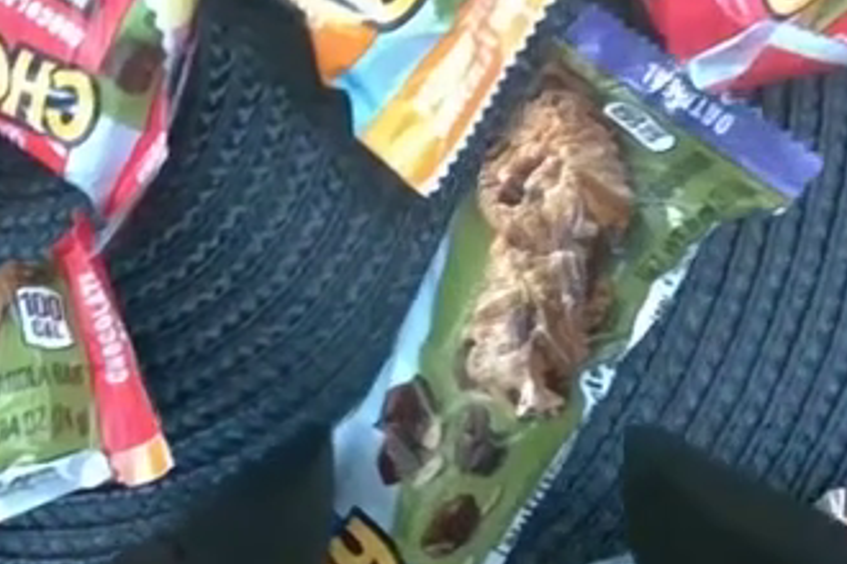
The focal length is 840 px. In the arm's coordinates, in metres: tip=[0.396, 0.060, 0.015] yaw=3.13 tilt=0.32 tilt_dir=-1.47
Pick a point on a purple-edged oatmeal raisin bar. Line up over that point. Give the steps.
Purple-edged oatmeal raisin bar: at (540, 285)
Where the gripper would land: (480, 459)
Error right in the picture ~ 0.008 m
Error up in the picture ~ 0.022 m
Picture right, in the arm's axes = (cos(yaw), sin(yaw)) = (cos(3.13), sin(3.13)) = (-1.000, 0.012)
Picture up, in the arm's axes = (-sin(yaw), cos(yaw)) = (-0.012, -1.000)
Move = error right * picture right + error up * picture up = 0.008 * (-1.000, 0.012) + 0.022 * (-0.012, -1.000) = (-0.008, -0.022) m
Target = tip + move = (0.396, 0.060) + (-0.008, -0.022) = (0.388, 0.038) m
Length of the move = sqrt((-0.008)**2 + (-0.022)**2) = 0.023 m
Already lined up (within 0.02 m)? 0.023 >= 0.02, so no
